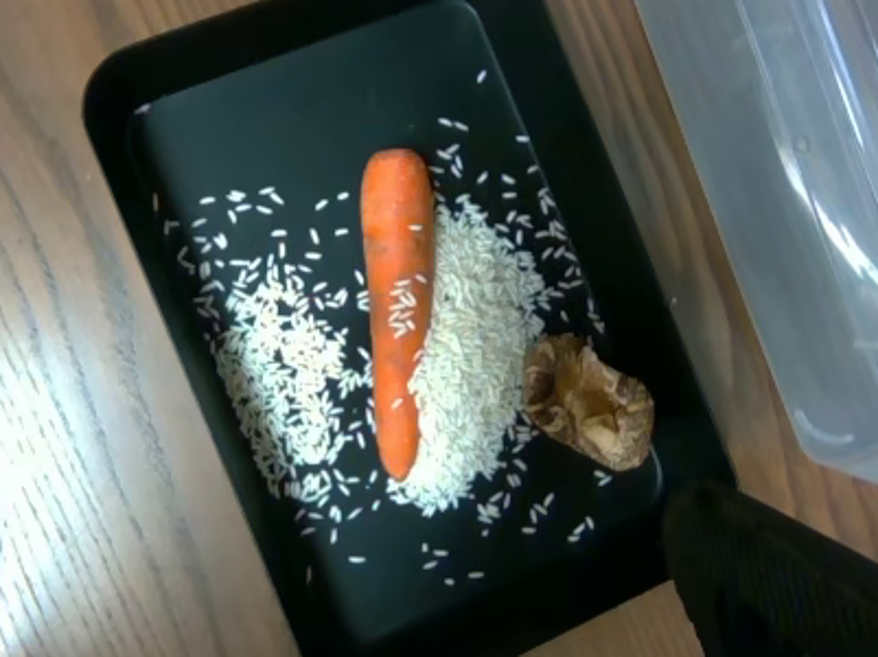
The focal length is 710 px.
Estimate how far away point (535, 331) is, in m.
0.318
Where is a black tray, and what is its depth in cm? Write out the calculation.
Position in the image: (316, 77)
Edge pixels: (200, 400), (632, 224)
Apparent span = sqrt((632 - 200)^2 + (400 - 224)^2) = 466 px
Real span: about 19.6 cm
Distance = focal length * real span / apparent span = 710 * 19.6 / 466 = 29.9 cm
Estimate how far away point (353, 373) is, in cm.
30.7
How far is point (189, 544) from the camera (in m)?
0.299
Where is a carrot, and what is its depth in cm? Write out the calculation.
Position in the image: (399, 198)
Edge pixels: (394, 149), (409, 467)
Apparent span = sqrt((409 - 394)^2 + (467 - 149)^2) = 318 px
Real span: about 13.3 cm
Distance = focal length * real span / apparent span = 710 * 13.3 / 318 = 29.7 cm
